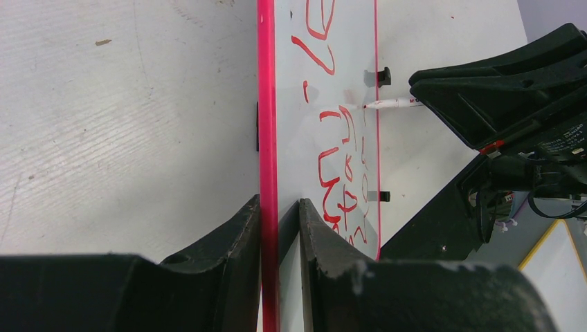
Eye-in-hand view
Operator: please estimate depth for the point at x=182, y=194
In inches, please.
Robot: Close to 11.1 inches.
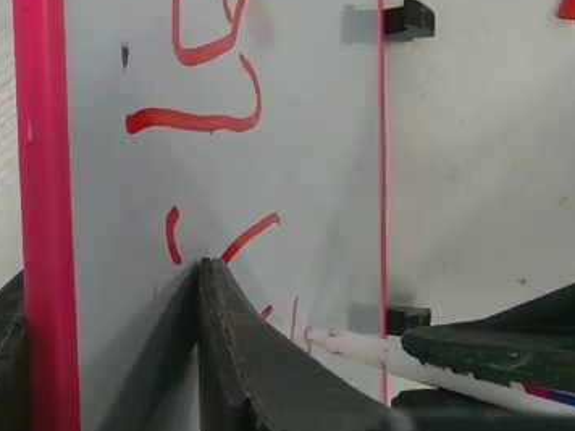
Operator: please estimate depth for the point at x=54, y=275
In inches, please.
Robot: Close to 3.8 inches.
